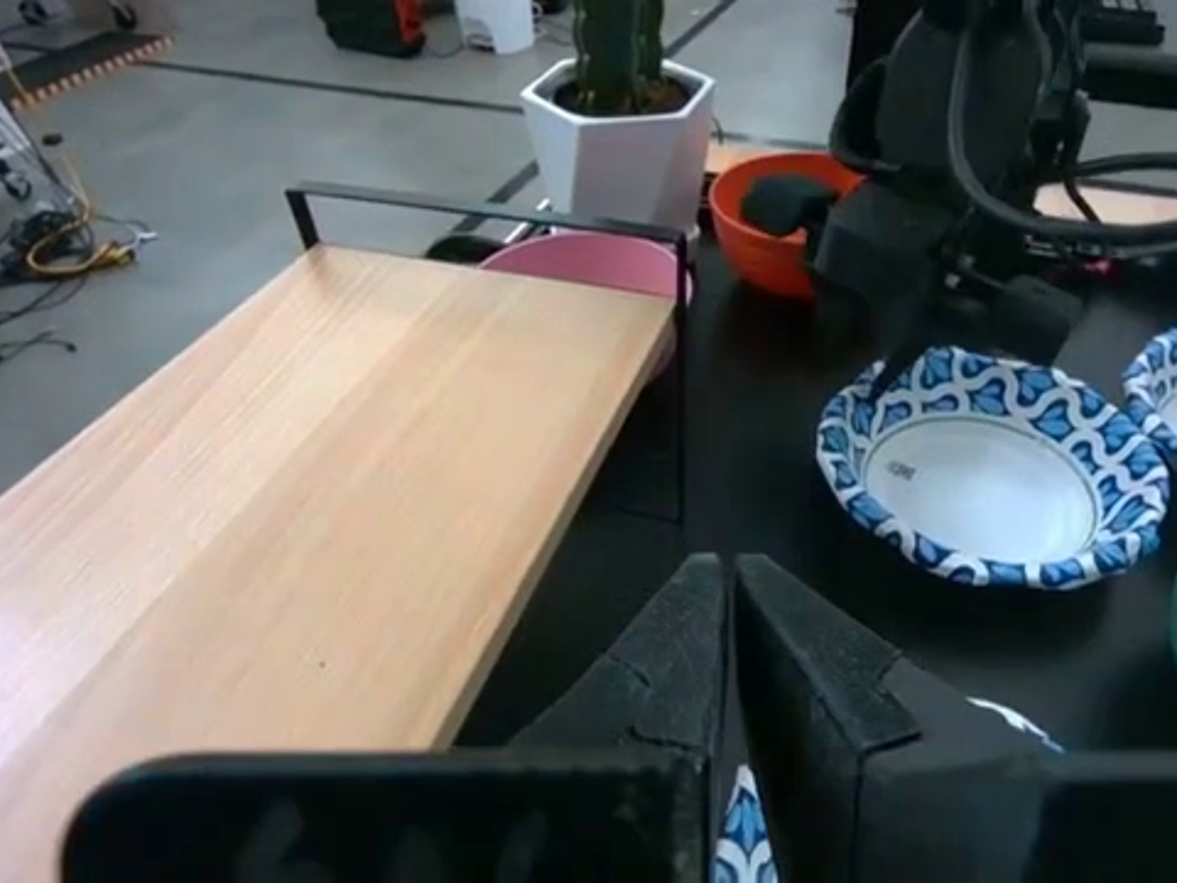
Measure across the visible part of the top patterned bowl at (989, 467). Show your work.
Actual size ≈ 17.9 cm
Edges: (817, 435), (1162, 509)
Size in the image = √((1162 - 817)² + (509 - 435)²) = 353 px
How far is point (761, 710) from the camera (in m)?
0.09
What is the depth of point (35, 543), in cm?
26.5
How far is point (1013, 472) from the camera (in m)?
0.48
